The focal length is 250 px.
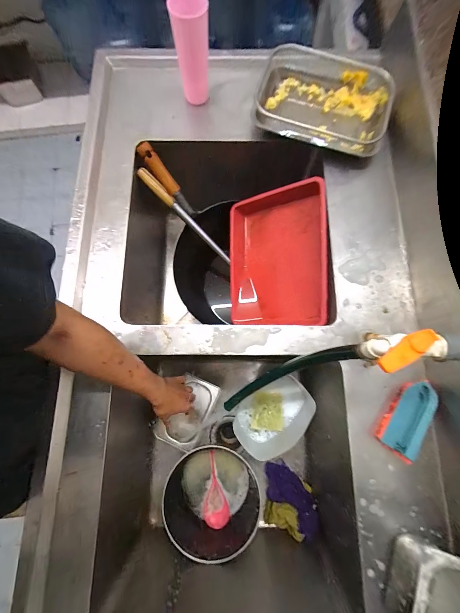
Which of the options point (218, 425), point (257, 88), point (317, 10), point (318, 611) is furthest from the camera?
point (317, 10)

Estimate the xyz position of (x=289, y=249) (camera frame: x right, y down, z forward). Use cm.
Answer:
(15.8, -15.2, 67.2)

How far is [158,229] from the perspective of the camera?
2.490 ft

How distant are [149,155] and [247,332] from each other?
481 millimetres

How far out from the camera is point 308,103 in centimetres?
60.9

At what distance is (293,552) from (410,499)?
1.016 ft

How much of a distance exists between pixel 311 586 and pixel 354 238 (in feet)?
2.32

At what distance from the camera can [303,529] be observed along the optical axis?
61.2 cm

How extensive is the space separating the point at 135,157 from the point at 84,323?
45.1 cm

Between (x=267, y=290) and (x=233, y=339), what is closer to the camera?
(x=233, y=339)

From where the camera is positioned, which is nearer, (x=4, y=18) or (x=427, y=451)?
(x=427, y=451)

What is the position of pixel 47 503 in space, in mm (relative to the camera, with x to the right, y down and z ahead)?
(-328, 356, 455)

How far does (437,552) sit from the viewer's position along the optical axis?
34.8 cm

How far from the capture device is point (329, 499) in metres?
0.64

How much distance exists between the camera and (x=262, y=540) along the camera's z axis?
62.6cm

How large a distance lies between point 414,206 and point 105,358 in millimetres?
792

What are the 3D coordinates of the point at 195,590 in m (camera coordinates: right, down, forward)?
(-0.070, 0.575, 0.511)

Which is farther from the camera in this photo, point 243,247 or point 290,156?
point 243,247

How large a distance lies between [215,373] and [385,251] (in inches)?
22.13

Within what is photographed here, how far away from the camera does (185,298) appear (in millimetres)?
888

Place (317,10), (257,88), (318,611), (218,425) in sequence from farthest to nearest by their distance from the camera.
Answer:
(317,10) → (218,425) → (257,88) → (318,611)

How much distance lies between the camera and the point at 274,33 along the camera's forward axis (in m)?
1.33

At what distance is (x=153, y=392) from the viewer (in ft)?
1.62
